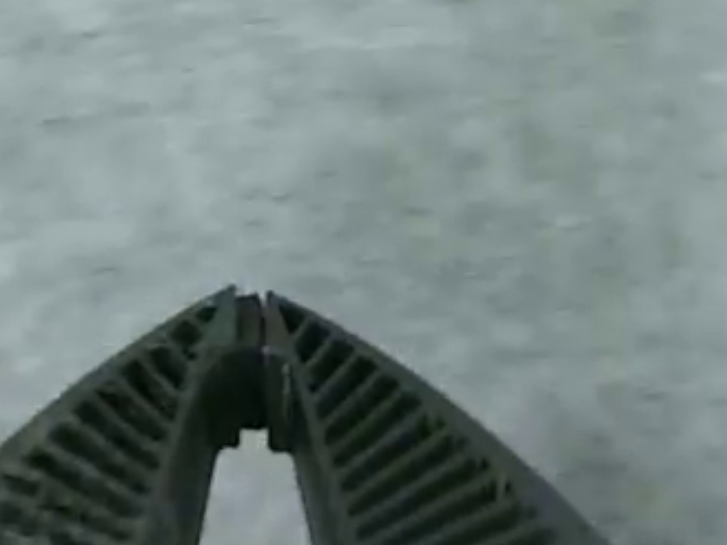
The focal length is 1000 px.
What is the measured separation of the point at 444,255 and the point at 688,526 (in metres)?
0.072

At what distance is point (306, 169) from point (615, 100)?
74 millimetres

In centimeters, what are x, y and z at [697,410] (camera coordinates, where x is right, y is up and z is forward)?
(6.9, -2.8, 21.4)

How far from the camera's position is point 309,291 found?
0.210 meters

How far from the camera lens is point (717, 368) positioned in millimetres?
217

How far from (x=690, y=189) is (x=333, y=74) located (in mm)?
84

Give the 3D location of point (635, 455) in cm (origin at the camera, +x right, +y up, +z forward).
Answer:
(5.5, -3.7, 21.0)

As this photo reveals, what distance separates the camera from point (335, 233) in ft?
0.703

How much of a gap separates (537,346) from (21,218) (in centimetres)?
11.1

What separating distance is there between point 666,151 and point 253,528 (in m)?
0.122

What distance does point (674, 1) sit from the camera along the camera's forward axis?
0.785 ft

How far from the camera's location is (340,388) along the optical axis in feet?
0.388

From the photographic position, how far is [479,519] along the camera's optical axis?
0.313ft

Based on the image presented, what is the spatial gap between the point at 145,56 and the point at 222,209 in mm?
40

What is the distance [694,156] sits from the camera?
0.230 meters

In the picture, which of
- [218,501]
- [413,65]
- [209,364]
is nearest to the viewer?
[209,364]

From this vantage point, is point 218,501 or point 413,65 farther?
point 413,65

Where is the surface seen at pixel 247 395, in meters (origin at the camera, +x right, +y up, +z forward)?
(-0.015, -0.015, 0.128)

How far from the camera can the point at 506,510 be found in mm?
97

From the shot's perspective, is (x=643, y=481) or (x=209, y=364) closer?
(x=209, y=364)

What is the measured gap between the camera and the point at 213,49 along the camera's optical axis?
221 millimetres

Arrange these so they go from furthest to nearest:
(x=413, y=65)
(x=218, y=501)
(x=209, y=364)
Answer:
1. (x=413, y=65)
2. (x=218, y=501)
3. (x=209, y=364)
